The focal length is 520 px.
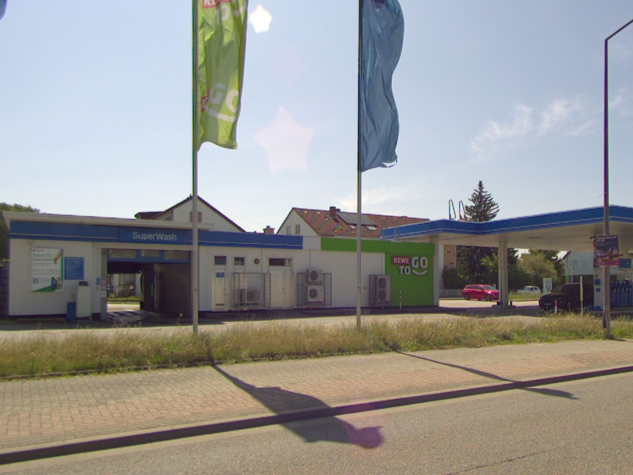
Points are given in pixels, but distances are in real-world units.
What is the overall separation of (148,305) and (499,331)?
2437cm

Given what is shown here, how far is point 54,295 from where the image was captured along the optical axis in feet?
73.6

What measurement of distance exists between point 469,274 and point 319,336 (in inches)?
2507

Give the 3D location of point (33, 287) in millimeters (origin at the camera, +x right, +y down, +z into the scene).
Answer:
(-11598, 1988, 21982)

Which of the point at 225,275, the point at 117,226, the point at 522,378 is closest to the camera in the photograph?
the point at 522,378

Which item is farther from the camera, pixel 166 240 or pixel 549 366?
pixel 166 240

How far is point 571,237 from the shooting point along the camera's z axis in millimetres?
35215

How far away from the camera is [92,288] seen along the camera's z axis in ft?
77.1

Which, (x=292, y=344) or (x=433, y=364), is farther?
(x=292, y=344)

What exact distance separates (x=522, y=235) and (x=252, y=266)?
18.0 metres

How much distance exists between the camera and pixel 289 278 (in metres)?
27.5

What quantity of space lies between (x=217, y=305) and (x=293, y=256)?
15.4ft

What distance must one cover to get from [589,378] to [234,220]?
5235cm

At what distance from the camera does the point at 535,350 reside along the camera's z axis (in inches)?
428

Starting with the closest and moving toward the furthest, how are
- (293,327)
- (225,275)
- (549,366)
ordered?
(549,366) < (293,327) < (225,275)

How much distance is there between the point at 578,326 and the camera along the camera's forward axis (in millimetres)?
14680

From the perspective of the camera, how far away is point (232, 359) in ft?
31.2

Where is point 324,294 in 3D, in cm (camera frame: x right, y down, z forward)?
(46, 301, 2842)

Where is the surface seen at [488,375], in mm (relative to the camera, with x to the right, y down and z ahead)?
(2762, 2113, 8110)

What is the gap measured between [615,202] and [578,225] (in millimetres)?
3259

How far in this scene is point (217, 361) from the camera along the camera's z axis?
30.7ft

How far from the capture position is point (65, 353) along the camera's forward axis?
8895 millimetres
